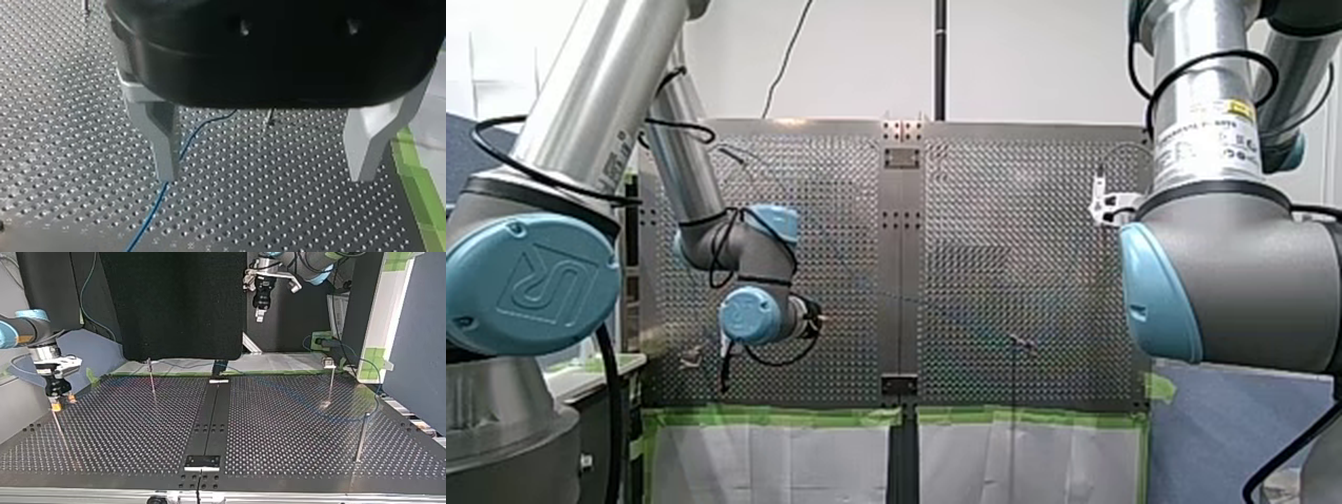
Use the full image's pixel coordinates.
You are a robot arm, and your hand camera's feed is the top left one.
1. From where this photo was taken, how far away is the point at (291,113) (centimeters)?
79.8
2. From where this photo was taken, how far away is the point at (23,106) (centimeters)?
69.3
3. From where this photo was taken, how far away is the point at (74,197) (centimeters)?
58.1
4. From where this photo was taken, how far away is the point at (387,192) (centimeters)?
69.1
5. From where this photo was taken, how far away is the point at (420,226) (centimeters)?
65.0
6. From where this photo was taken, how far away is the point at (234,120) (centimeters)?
75.9
